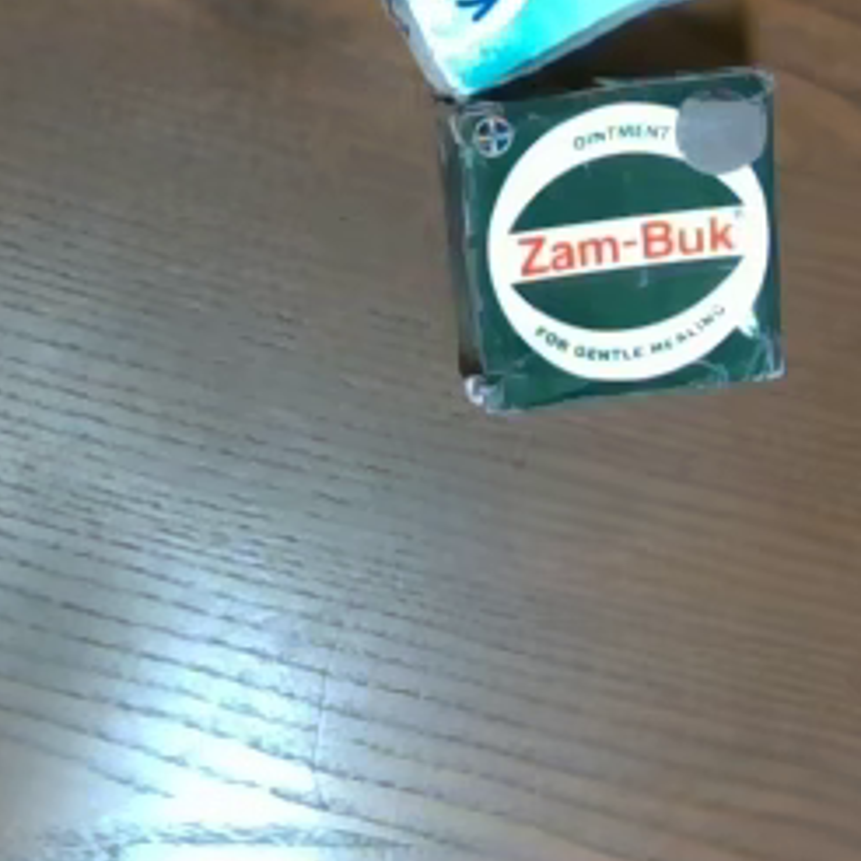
the green Zam-Buk box width - 6 cm
the green Zam-Buk box depth value - 22 cm
